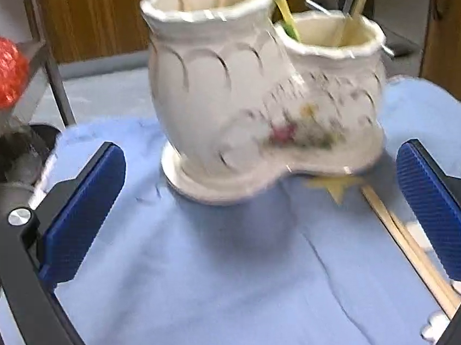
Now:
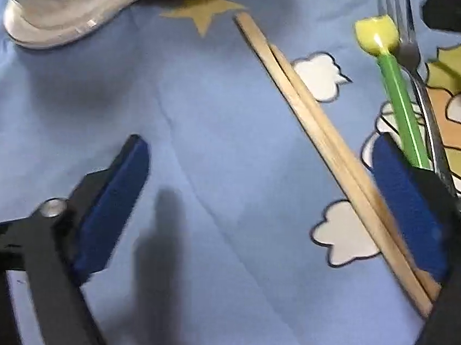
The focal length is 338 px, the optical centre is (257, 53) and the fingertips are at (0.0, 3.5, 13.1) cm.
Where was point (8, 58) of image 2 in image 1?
[167, 202]
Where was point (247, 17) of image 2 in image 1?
[370, 190]
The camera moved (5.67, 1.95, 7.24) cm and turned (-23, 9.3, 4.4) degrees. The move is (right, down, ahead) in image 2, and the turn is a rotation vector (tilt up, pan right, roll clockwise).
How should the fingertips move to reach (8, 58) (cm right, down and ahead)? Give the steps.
Same point in image 1: (167, 202)
Lens distortion: too large to triangulate
Depth ≈ 17.3 cm
Right of the camera ≈ -16.0 cm
Down from the camera ≈ 0.3 cm
Offset = (right, down, depth) - fingertips = (-16.0, 0.3, 17.3) - (0.0, 3.5, 13.1) = (-16.0, -3.2, 4.2) cm
Between the fingers? no
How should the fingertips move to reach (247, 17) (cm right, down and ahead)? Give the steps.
Same point in image 1: (370, 190)
Lens distortion: too large to triangulate
Depth ≈ 20.0 cm
Right of the camera = (x - centre x) * depth / focal length = (247 - 257) * 20.0 / 338 = -0.6 cm
Down from the camera = (y - centre y) * depth / focal length = (17 - 53) * 20.0 / 338 = -2.1 cm
Offset = (right, down, depth) - fingertips = (-0.6, -2.1, 20.0) - (0.0, 3.5, 13.1) = (-0.6, -5.6, 6.9) cm
Between the fingers? no
